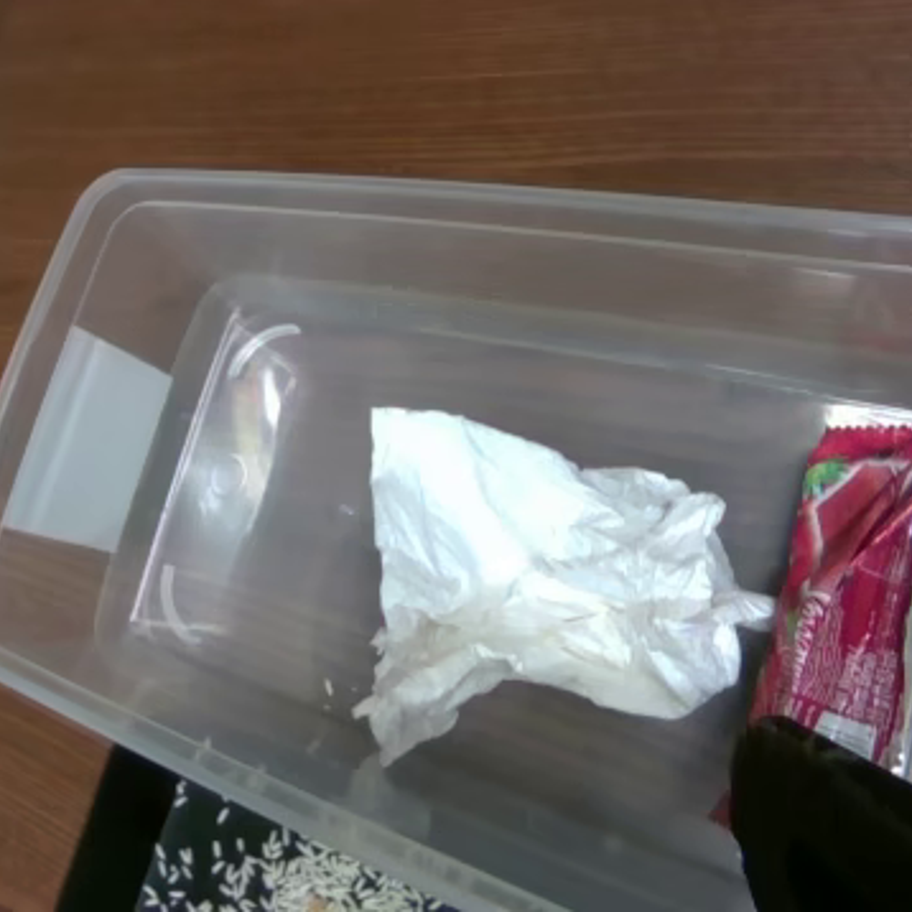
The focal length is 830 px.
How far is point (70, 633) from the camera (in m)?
0.34
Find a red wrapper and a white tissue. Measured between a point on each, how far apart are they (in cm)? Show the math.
Red wrapper: at (880, 470), depth ~ 25.4 cm
White tissue: at (556, 584), depth ~ 27.1 cm
Gap across the image ~ 10.3 cm
Depth gap = 27.1 - 25.4 = 1.7 cm
Straight-line distance = sqrt(gap across the image**2 + depth gap**2) = sqrt(10.3**2 + 1.7**2) = 10.4 cm
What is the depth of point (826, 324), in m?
0.25
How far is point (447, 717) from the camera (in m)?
0.28
